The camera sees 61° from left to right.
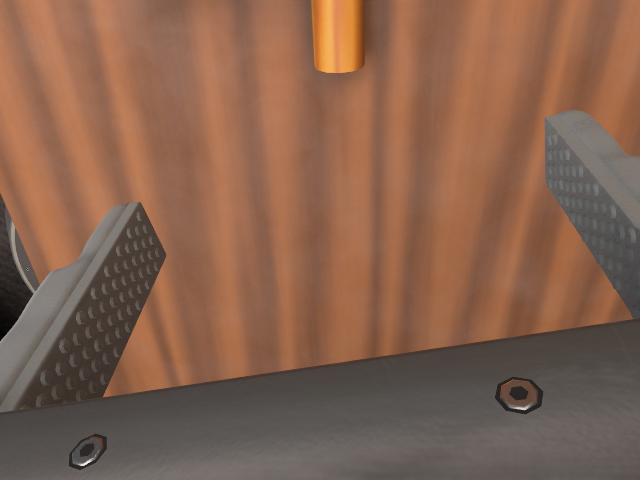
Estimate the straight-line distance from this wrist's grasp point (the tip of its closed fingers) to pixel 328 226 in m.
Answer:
0.20

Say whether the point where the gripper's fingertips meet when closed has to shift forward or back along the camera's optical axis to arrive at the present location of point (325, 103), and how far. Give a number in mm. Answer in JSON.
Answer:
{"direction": "forward", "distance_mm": 155}

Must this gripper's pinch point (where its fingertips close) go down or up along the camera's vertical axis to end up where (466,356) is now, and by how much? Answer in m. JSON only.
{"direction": "down", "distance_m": 0.027}

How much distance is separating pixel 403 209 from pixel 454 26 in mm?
112

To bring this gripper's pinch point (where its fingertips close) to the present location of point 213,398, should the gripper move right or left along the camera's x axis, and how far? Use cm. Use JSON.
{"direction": "left", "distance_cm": 1.8}

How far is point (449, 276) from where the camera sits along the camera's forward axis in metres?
0.37

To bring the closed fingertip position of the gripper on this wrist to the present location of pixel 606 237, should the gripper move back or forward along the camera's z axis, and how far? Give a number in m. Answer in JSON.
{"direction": "back", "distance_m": 0.042}

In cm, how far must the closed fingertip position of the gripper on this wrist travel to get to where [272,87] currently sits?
17.0

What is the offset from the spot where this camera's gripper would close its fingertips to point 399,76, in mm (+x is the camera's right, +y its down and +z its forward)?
(38, -76, 145)

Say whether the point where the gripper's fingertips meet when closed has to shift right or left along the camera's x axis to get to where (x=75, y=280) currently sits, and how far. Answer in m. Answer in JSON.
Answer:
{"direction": "left", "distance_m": 0.061}

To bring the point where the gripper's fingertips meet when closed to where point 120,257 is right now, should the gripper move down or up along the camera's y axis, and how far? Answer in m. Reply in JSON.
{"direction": "down", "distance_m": 0.018}

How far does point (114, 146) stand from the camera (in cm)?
32.6

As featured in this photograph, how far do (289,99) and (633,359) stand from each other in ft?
0.89

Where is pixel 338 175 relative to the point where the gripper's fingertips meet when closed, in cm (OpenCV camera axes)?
(0.6, -2.6, 18.0)

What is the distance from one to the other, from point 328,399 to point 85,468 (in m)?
0.03

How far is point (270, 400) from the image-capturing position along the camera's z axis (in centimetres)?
6.5

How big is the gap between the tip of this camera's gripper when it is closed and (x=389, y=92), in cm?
16.9

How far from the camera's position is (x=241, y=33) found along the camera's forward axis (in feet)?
0.94

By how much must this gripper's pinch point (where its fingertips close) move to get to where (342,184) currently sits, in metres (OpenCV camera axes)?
(0.009, -0.021, 0.184)

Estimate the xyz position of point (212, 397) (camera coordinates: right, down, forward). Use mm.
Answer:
(-13, 20, 68)
